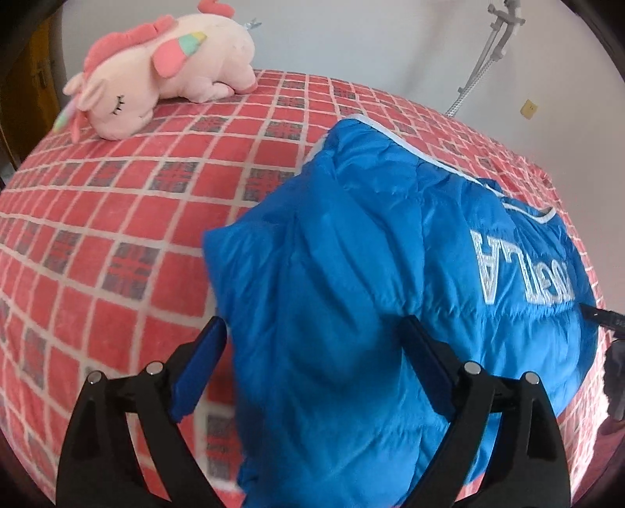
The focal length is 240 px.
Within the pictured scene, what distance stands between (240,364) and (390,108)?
1.510 feet

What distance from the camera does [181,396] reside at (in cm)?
6.2

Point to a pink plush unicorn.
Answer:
(164, 66)

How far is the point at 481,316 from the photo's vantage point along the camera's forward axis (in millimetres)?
110

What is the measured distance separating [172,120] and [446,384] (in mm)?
368

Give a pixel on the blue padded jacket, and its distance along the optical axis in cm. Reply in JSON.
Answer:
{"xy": [371, 273], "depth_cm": 10.8}

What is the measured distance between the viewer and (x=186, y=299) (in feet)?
0.451

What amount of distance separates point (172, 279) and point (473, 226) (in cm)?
20.9

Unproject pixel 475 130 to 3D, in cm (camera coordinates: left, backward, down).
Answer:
(-44.8, -48.3, -35.0)

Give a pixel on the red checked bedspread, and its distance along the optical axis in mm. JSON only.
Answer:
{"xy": [117, 195], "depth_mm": 164}

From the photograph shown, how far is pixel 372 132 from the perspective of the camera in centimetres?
16.1

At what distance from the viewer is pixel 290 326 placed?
97 millimetres

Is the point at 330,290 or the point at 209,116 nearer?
the point at 330,290

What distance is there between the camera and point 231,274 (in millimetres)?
116

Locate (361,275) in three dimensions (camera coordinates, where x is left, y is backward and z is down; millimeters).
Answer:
(-22, -107, 9)

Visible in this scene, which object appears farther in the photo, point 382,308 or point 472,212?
point 472,212

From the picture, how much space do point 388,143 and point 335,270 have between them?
4.56 inches

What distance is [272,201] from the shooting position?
5.95 inches

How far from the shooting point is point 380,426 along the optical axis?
0.271 feet
